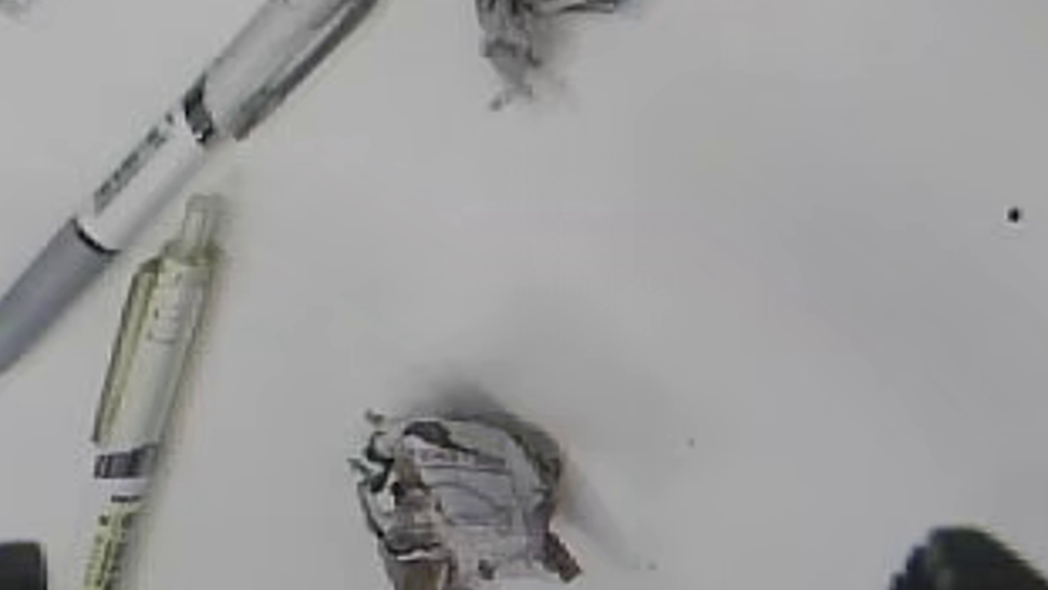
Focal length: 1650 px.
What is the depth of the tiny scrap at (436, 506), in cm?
32.2
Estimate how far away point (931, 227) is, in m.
0.30
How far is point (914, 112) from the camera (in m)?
0.30
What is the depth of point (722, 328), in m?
0.32
